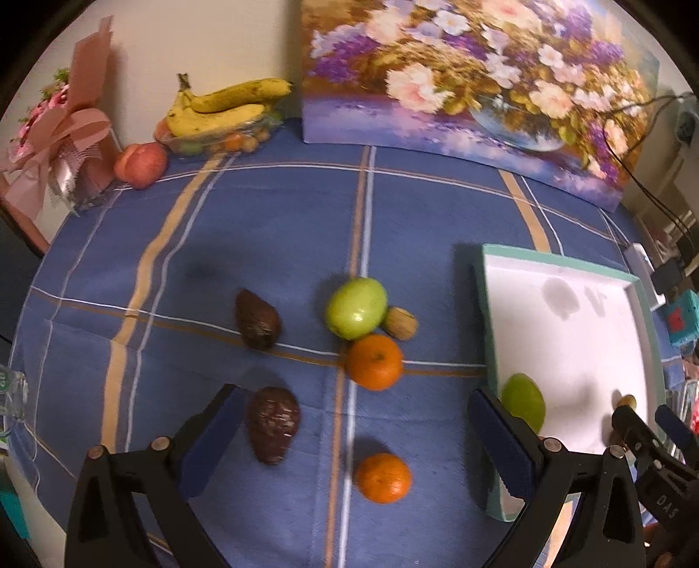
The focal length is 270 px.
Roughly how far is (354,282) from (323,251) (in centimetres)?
6.2

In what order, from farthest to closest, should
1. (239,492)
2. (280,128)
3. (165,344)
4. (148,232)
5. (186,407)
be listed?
(280,128) > (148,232) > (165,344) > (186,407) > (239,492)

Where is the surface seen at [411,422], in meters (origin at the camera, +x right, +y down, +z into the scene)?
(0.042, 0.084, 0.179)

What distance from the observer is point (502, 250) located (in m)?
0.22

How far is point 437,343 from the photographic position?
0.21 meters

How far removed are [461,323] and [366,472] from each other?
0.460 feet

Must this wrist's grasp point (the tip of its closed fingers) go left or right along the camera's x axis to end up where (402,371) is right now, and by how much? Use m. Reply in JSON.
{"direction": "right", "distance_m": 0.037}

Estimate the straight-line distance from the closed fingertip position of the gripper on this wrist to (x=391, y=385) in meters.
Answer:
0.06

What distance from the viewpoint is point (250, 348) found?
0.20 meters

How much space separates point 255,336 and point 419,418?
0.437 feet

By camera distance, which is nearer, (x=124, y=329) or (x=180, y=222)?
(x=124, y=329)

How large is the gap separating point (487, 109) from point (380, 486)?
0.43 metres

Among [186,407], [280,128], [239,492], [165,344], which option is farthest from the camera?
[280,128]

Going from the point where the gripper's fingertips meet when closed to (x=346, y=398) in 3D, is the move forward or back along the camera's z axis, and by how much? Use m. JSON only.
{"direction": "forward", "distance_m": 0.056}

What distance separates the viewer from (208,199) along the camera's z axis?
27.3cm

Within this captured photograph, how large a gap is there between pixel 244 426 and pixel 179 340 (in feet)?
0.32

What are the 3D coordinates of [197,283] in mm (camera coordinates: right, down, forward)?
(-147, -22, 222)

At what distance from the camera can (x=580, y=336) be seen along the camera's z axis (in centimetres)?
20.5

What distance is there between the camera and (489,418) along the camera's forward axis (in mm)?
84

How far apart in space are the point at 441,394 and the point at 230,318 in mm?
180

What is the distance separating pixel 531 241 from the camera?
0.25 metres

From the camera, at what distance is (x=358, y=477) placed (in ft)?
0.48

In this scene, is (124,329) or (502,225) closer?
(124,329)

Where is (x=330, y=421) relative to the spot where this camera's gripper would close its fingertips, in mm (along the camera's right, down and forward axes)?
(-16, 47, 48)

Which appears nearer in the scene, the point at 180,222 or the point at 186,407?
the point at 186,407

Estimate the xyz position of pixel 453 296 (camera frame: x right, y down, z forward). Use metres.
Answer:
(0.088, -0.009, 0.223)

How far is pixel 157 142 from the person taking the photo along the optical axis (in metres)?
0.28
